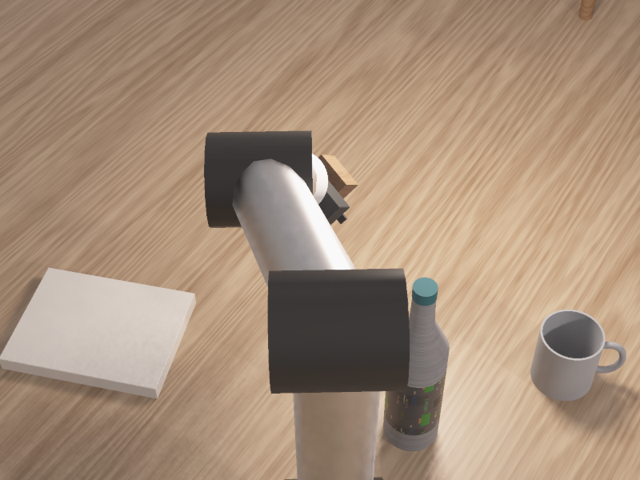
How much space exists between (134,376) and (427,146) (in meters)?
0.684

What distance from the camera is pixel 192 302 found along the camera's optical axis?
1561 mm

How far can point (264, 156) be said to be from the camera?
3.571 ft

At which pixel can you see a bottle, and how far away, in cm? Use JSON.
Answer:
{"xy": [426, 376], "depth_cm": 127.6}

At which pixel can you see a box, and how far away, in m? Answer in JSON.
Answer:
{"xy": [100, 332], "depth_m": 1.515}

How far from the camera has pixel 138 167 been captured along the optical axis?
1.791 m

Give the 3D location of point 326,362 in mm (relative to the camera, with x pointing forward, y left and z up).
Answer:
(833, -5, -99)

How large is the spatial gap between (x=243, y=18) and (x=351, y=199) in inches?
22.17

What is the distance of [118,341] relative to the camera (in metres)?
1.503

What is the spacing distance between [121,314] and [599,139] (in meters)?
0.895

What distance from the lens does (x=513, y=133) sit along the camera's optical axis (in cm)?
184.6

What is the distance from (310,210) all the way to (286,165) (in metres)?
0.106

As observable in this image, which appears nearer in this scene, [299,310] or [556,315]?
[299,310]

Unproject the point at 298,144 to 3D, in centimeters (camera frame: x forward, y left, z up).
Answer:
(109.8, 2.3, 10.2)

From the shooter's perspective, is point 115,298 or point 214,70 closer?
point 115,298

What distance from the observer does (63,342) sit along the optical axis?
1.503 metres

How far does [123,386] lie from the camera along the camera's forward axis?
1.460 m

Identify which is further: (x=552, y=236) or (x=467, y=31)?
(x=467, y=31)

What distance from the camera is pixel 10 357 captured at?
1.485 meters
